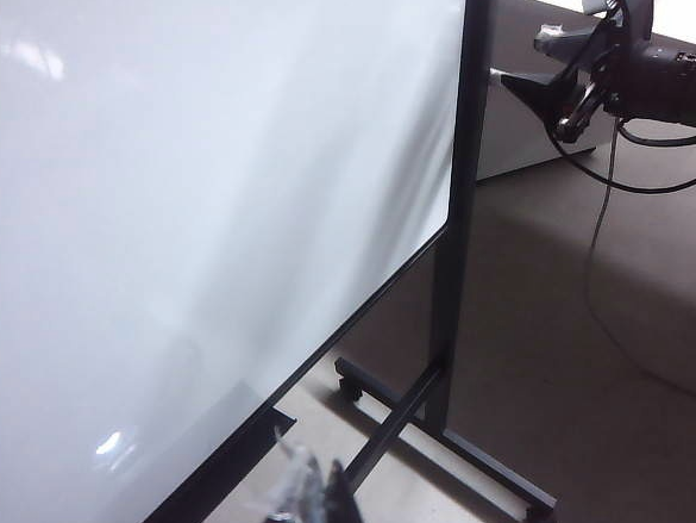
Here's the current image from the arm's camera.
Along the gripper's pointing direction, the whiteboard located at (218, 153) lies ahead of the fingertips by 10.4 in.
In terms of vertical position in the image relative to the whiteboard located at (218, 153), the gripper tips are further down.
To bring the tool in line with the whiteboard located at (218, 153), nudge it left.
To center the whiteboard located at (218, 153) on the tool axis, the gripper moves 3.5 in to the left and 0.9 in down.
